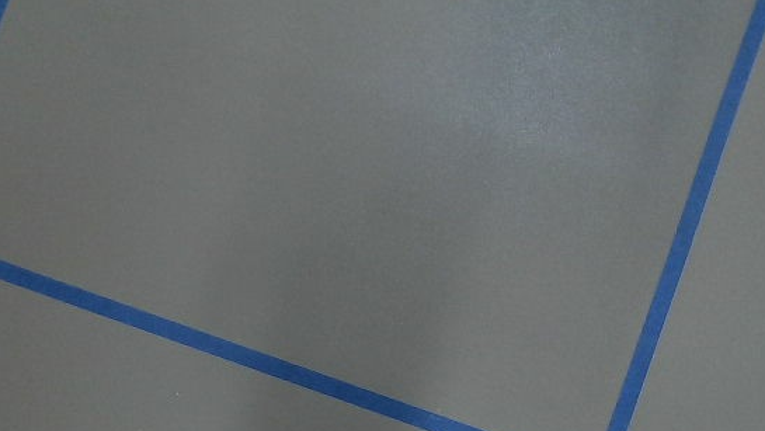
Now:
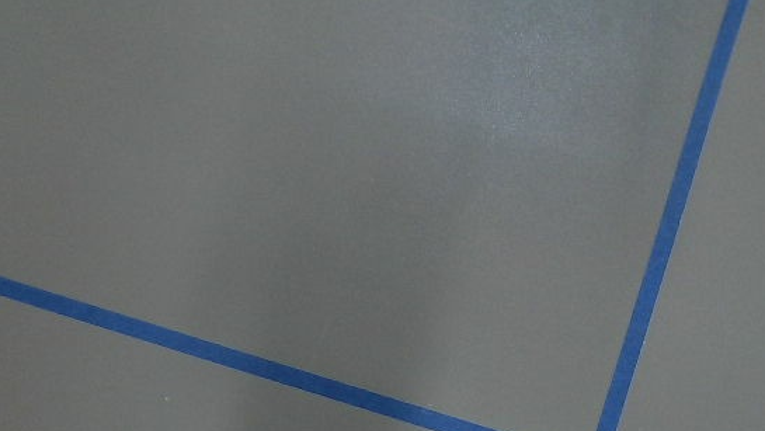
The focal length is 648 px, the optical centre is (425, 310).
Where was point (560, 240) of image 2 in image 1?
[574, 251]
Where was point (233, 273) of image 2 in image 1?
[248, 271]
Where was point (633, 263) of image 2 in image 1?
[646, 276]
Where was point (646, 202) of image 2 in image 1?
[660, 217]
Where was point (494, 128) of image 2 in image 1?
[513, 138]
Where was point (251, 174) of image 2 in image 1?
[270, 174]
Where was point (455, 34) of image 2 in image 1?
[478, 43]
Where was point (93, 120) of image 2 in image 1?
[115, 114]
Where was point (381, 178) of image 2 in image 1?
[398, 183]
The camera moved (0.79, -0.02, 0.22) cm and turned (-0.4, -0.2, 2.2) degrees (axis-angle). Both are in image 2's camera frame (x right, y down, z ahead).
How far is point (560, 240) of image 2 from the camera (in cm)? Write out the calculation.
Same point in image 1: (574, 251)
Lens distortion: small
Corrected for the turn = (574, 251) rotated by (0.4, 0.2, -2.2) degrees = (574, 241)
Shift in x = 574 − 560 = 14 px
Pixels from centre = 574 − 425 = 149 px
Depth = (focal length × move right − pixels from centre × move ahead) / shift = (648 × 0.79 − 149 × 0.22) / 14 = (511.92 − 32.78) / 14 = 479.14 / 14 = 34.2 cm
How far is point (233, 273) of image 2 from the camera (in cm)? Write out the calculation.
Same point in image 1: (248, 271)
Lens distortion: small
Corrected for the turn = (248, 271) rotated by (0.4, 0.2, -2.2) degrees = (249, 273)
Shift in x = 249 − 233 = 16 px
Pixels from centre = 249 − 425 = -176 px
Depth = (focal length × move right − pixels from centre × move ahead) / shift = (648 × 0.79 − (-176) × 0.22) / 16 = (511.92 − (-38.72)) / 16 = 550.64 / 16 = 34.4 cm
